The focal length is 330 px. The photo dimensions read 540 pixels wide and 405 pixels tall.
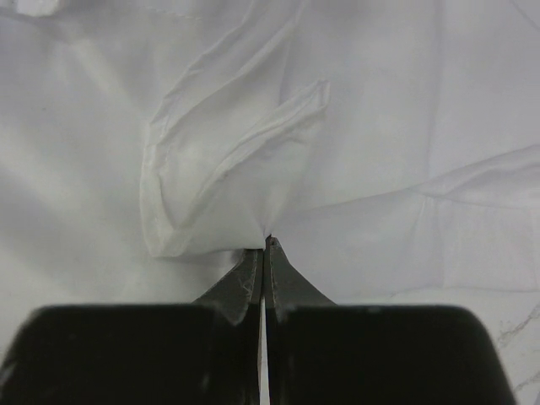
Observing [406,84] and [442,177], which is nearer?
[406,84]

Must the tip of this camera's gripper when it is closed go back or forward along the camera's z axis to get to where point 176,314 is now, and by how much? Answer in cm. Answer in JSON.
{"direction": "back", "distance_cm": 11.5}

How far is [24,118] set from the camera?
0.424 feet

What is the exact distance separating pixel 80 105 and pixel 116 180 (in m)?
0.034

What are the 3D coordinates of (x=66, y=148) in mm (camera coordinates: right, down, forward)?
(-85, -23, 138)

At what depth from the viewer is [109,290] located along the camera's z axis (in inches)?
6.35

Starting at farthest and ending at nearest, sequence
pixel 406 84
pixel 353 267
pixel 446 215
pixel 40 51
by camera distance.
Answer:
pixel 446 215
pixel 353 267
pixel 406 84
pixel 40 51

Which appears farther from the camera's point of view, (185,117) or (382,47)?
(382,47)

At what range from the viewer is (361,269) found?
223 millimetres

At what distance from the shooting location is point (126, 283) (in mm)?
163

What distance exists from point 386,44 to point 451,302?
0.695 feet

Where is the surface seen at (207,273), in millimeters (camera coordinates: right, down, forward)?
(-33, 38, 177)

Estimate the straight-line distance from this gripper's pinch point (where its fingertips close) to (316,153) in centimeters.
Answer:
6.6

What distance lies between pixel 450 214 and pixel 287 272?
0.619 ft

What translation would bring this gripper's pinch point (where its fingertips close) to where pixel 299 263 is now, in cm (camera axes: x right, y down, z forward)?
(2.1, 1.6, 5.3)

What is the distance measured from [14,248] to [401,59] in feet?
0.719

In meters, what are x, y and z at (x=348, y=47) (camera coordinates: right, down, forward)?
(0.042, -0.083, 0.174)

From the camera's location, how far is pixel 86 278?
156 mm

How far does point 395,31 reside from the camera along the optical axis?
18.3cm

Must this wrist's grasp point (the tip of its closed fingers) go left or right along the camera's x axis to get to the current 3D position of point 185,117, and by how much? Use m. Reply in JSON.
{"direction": "left", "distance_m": 0.036}

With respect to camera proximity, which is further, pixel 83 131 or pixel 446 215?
pixel 446 215

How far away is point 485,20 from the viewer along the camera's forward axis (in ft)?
0.670

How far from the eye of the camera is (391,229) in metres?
0.223

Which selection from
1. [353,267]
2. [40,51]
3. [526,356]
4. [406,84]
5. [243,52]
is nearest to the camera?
[40,51]

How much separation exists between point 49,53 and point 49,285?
0.331ft

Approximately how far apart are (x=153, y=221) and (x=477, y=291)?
10.87 inches

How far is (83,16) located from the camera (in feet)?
0.410
